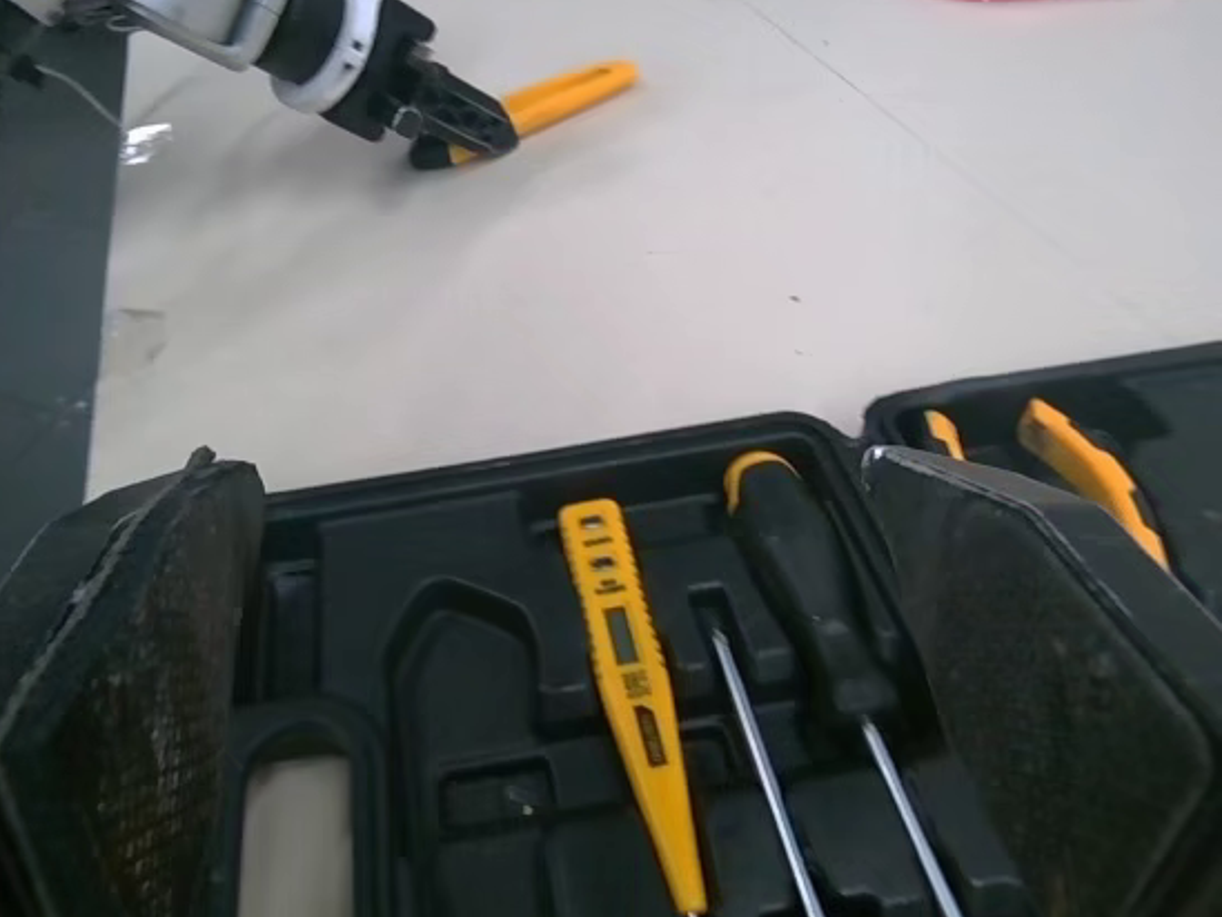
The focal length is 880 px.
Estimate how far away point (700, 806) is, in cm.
19.9
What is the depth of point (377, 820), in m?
0.201
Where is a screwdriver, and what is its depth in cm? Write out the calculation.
Position in the image: (631, 673)
Edge pixels: (611, 721), (673, 706)
Size in pixels = sqrt((673 - 611)^2 + (721 - 706)^2) = 64 px
True size: about 1.6 cm
Distance = focal length * true size / size in pixels = 880 * 1.6 / 64 = 22.0 cm
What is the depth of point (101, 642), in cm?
6.0
